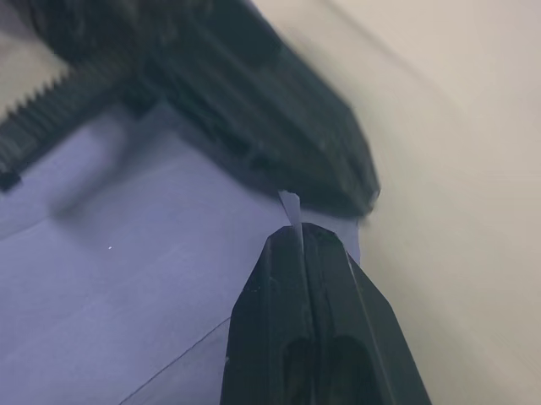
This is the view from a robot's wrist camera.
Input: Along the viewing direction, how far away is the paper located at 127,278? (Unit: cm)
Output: Approx. 8.7 cm.
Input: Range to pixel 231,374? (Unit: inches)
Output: Approx. 2.2 in.
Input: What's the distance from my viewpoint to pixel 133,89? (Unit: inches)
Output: Approx. 3.3 in.
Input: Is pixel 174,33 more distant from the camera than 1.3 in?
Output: Yep.
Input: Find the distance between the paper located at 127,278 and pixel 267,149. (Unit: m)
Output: Approx. 0.050 m.
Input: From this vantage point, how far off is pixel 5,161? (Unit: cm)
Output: Approx. 6.6 cm.
